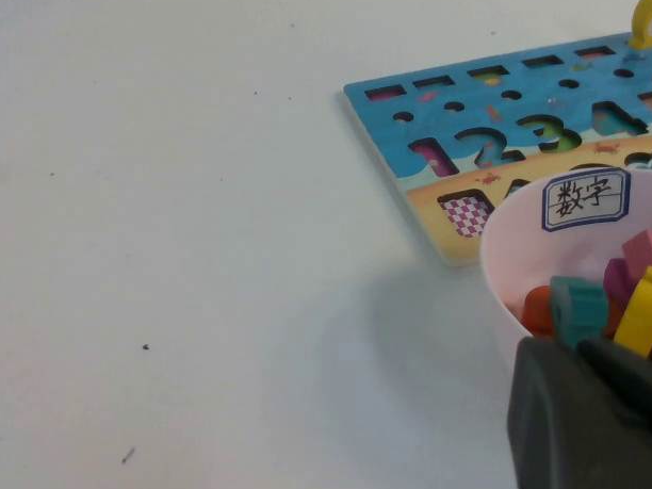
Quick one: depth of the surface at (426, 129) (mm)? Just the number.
393
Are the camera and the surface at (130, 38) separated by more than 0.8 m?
No.
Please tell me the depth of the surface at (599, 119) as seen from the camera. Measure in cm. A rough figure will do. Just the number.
39
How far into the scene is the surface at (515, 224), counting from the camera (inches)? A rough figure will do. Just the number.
11
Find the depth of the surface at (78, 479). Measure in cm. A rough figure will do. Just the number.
24
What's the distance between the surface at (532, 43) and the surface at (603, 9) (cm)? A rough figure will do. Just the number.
8
